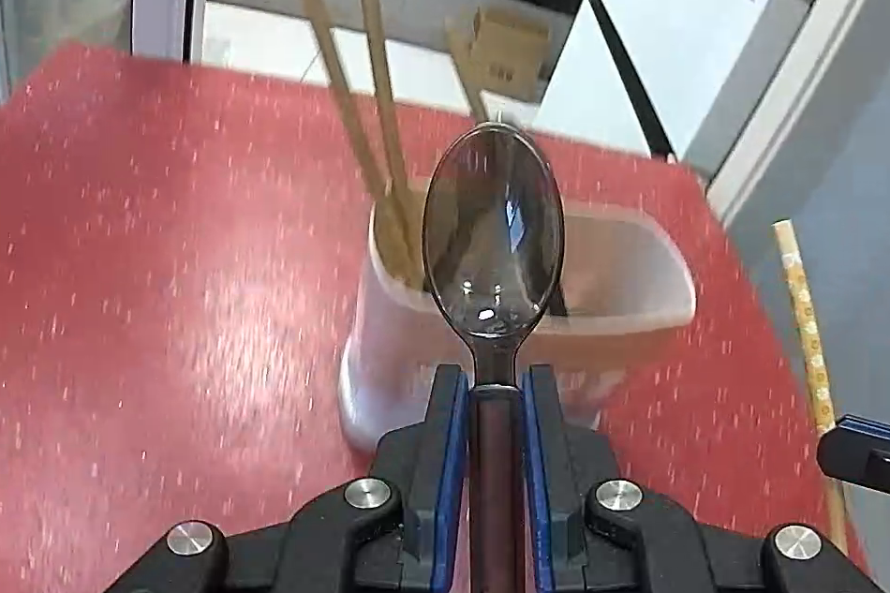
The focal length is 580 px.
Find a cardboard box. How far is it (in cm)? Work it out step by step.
Pixel: (508, 48)
Edge pixels: (498, 93), (515, 13)
Size in pixels = sqrt((515 - 498)^2 + (93 - 13)^2) = 82 px
True size: about 27.4 cm
Depth = focal length * true size / size in pixels = 580 * 27.4 / 82 = 193.8 cm
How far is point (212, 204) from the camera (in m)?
0.40
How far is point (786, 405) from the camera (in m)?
0.42
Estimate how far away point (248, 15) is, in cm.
184.3
